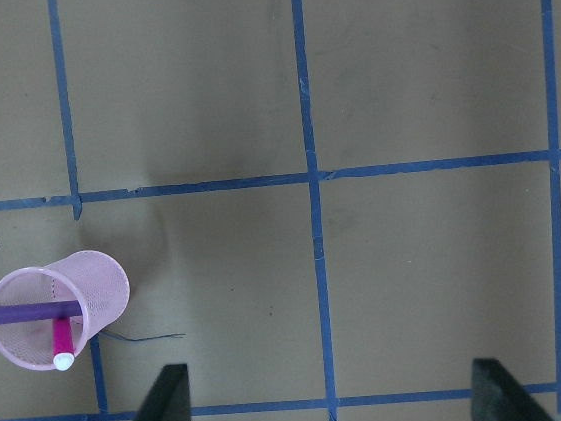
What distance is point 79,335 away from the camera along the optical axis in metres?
0.432

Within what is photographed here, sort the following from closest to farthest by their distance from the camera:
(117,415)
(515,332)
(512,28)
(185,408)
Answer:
(185,408)
(512,28)
(515,332)
(117,415)

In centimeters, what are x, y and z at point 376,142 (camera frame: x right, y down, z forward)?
(9.6, -6.8, 46.2)

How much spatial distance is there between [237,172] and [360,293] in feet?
0.583

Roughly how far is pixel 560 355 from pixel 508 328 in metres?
0.061

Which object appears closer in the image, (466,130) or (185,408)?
(185,408)

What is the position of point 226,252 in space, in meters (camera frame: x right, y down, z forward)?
(-0.056, 0.044, 0.485)

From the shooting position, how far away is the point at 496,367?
13.5 cm

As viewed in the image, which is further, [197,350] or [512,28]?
[197,350]

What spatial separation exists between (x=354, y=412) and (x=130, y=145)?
0.364 m

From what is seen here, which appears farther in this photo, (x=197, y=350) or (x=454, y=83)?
(x=197, y=350)

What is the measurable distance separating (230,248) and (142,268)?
0.096 meters

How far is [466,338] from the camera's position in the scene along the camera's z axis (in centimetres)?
47.8

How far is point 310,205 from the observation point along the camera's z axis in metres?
0.474

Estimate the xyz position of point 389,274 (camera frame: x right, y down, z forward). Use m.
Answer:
(0.112, 0.066, 0.476)

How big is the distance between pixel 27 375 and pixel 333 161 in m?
0.404

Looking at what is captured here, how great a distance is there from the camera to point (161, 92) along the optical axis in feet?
1.546

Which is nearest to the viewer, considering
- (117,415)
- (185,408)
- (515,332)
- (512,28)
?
(185,408)

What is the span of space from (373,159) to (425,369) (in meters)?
0.226

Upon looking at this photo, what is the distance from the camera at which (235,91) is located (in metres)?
0.466

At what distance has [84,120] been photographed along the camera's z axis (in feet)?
1.574

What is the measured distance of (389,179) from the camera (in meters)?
0.465

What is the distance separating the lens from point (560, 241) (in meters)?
0.460
